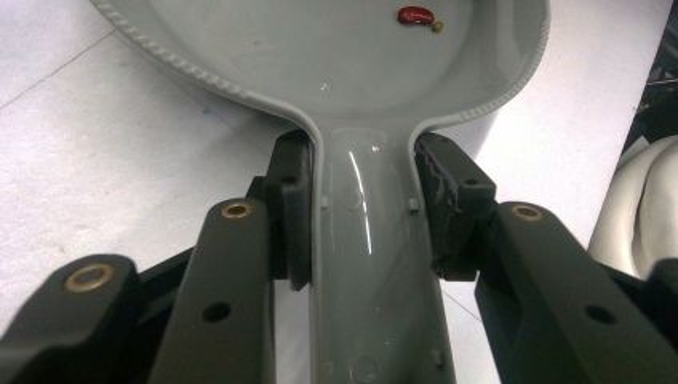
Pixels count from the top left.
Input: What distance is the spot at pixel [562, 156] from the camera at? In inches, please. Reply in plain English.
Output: The z-distance from the camera to the spot at pixel [562, 156] is 6.4 inches.
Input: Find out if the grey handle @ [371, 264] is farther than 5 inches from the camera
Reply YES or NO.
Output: NO
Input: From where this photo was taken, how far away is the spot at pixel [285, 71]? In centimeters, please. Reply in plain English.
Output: From the viewpoint of this photo, the spot at pixel [285, 71] is 12.6 centimeters away.
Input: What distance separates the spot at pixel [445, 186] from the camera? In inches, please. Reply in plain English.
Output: The z-distance from the camera to the spot at pixel [445, 186] is 3.2 inches.
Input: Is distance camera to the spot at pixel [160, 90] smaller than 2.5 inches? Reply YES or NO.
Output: NO
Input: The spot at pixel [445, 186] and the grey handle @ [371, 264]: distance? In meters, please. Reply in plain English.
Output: The actual distance between the spot at pixel [445, 186] and the grey handle @ [371, 264] is close to 0.025 meters.
